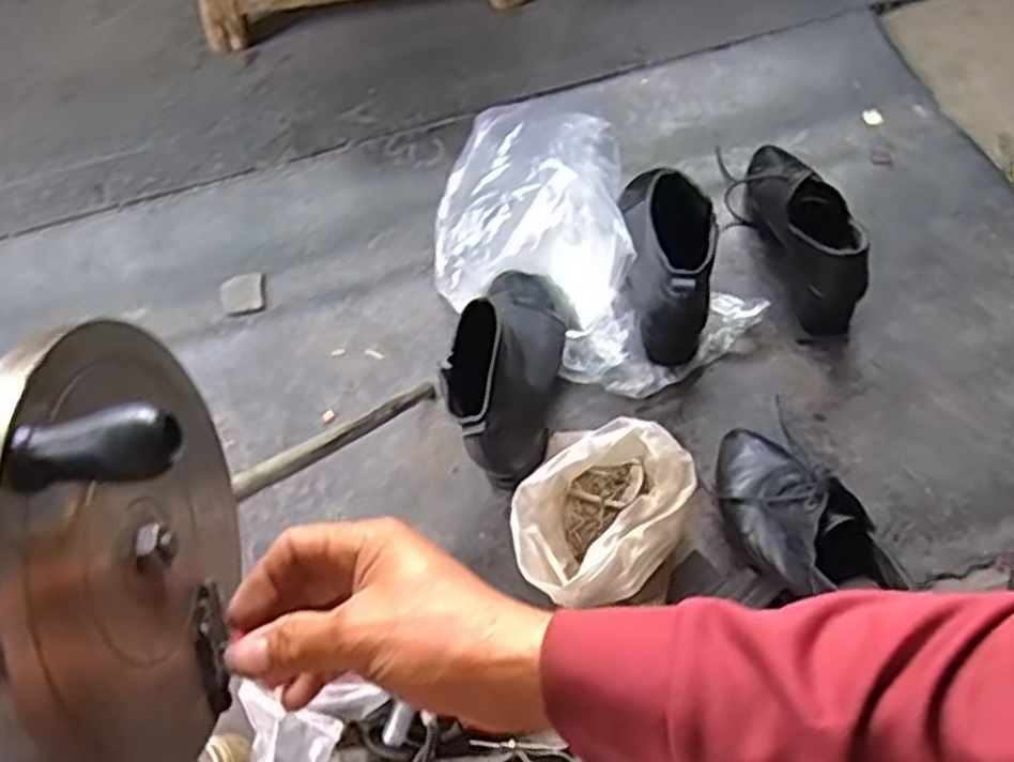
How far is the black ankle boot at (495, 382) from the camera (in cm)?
75.3
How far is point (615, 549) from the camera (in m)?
0.63
